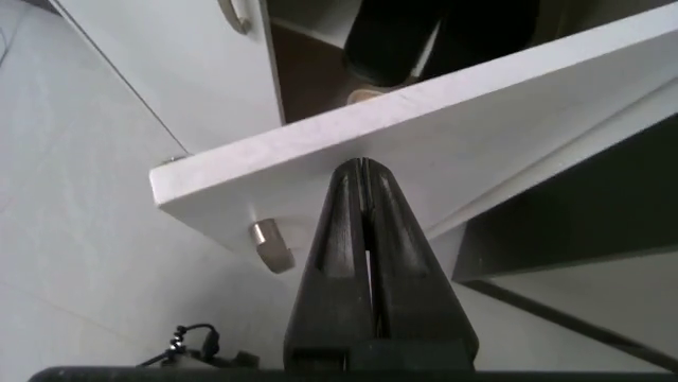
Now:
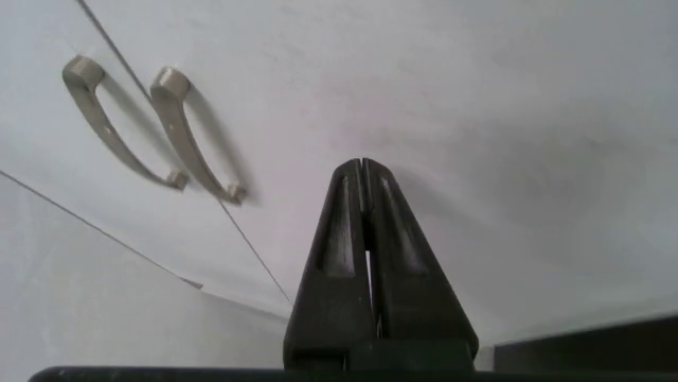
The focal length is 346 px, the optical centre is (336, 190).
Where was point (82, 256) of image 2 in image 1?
[100, 131]
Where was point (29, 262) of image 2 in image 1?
[50, 130]
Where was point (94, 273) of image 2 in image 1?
[112, 148]
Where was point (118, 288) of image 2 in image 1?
[134, 164]
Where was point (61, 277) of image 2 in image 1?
[82, 148]
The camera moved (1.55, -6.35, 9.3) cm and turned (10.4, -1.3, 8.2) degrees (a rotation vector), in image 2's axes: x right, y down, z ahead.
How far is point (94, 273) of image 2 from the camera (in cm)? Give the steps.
In image 1: (112, 148)
Lens distortion: small
Corrected for the turn = (112, 148) rotated by (-10.4, 1.3, -8.2) degrees = (123, 242)
Parallax in y = 242 - 273 = -31 px
Pixels from centre = 242 - 190 = 52 px
Depth = (focal length · move down - pixels from centre · move ahead) / parallax = (346 · (-6.35) - 52 · 9.3) / (-31) = (-2197.1 - 483.6) / (-31) = -2680.7 / (-31) = 86.5 cm
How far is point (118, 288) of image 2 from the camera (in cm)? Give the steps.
In image 1: (134, 164)
Lens distortion: small
Corrected for the turn = (134, 164) rotated by (-10.4, 1.3, -8.2) degrees = (145, 255)
Parallax in y = 255 - 288 = -33 px
Pixels from centre = 255 - 190 = 65 px
Depth = (focal length · move down - pixels from centre · move ahead) / parallax = (346 · (-6.35) - 65 · 9.3) / (-33) = (-2197.1 - 604.5) / (-33) = -2801.6 / (-33) = 84.9 cm
